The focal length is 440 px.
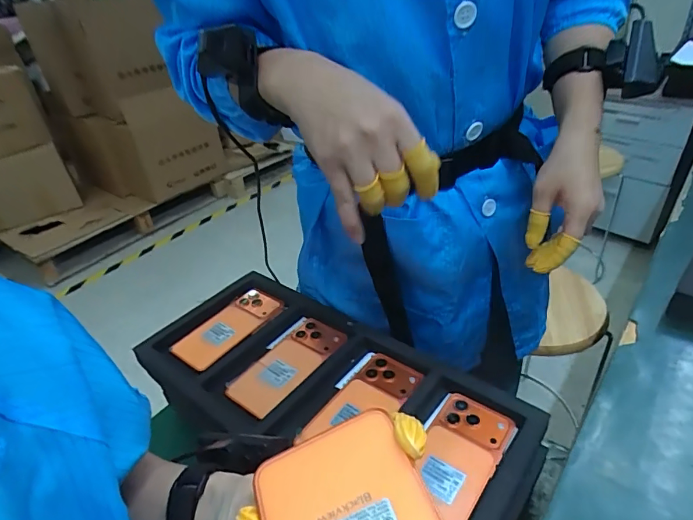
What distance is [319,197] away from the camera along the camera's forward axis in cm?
53.2

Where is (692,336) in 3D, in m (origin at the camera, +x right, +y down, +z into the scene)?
(0.337, 0.074, 0.429)

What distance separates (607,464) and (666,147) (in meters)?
1.370

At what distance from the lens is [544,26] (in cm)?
44.7

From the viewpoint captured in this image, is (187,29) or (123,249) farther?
(123,249)

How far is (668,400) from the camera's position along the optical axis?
377mm

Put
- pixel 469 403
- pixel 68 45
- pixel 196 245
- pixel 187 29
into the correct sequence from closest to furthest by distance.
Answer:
pixel 187 29 → pixel 469 403 → pixel 68 45 → pixel 196 245

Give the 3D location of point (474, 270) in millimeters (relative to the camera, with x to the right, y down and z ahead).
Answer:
(156, 12, 537)

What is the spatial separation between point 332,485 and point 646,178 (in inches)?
62.83

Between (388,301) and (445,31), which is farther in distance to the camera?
(388,301)

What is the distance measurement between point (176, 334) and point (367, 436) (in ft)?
1.534

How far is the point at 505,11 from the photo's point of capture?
1.321ft

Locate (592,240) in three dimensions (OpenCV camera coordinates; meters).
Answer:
(0.893, -0.071, 1.597)

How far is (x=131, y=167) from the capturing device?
71.40 inches

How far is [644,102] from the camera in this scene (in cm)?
133.8

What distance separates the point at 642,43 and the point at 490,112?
0.163 meters

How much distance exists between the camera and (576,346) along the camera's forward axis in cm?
80.6

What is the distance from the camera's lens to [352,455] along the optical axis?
0.715 feet

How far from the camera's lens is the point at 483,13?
374mm

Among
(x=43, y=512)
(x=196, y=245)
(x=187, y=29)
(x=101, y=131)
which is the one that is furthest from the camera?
(x=196, y=245)

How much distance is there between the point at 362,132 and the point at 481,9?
6.74 inches

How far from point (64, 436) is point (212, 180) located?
1.969 m

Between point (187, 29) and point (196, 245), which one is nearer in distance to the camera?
point (187, 29)
